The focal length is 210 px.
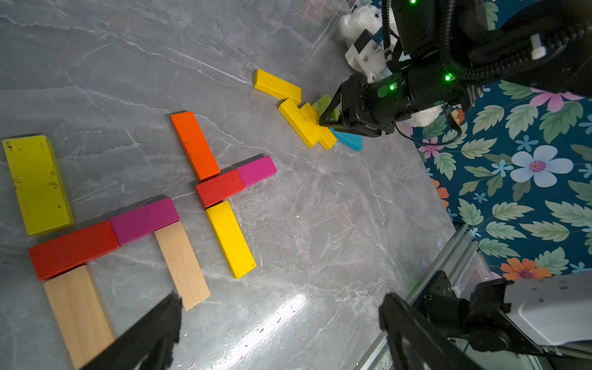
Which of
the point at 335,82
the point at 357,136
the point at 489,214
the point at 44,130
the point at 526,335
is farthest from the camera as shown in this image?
the point at 489,214

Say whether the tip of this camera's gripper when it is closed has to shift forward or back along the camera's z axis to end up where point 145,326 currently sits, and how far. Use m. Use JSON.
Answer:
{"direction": "back", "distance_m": 0.024}

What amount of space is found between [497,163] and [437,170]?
0.417 feet

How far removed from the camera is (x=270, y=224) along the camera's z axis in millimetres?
313

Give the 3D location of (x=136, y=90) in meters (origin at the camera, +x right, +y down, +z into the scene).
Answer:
(-0.198, -0.118, 0.274)

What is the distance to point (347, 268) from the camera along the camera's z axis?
358mm

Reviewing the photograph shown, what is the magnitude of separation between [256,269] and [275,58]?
371 mm

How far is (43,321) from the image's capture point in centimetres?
18.4

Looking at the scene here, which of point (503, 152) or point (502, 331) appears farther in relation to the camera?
point (503, 152)

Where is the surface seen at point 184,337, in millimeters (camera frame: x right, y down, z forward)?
(-112, 157, 229)

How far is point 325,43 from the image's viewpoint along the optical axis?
514mm

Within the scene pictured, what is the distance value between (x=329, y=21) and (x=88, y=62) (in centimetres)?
53.5

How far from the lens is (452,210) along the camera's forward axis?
0.616m

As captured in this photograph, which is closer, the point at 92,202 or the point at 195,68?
the point at 92,202

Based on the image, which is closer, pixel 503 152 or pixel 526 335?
pixel 526 335

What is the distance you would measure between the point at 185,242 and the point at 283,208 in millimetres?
145

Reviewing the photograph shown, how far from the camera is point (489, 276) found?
0.571m

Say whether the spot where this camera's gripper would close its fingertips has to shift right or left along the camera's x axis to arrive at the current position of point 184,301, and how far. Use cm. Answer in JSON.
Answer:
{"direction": "left", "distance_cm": 11.2}

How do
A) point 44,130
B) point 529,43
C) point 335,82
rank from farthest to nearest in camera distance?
point 335,82 → point 44,130 → point 529,43

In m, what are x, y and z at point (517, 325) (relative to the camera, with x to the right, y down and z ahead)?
(0.297, 0.167, 0.265)

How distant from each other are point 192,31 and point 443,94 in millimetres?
375

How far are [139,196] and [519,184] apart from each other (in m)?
0.779

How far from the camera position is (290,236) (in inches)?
12.68

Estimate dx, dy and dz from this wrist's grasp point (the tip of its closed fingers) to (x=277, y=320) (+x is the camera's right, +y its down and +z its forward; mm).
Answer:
(-12, 121, 186)

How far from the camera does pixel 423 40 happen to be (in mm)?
221

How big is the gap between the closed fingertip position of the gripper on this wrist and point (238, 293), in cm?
19.9

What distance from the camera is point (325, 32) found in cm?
52.5
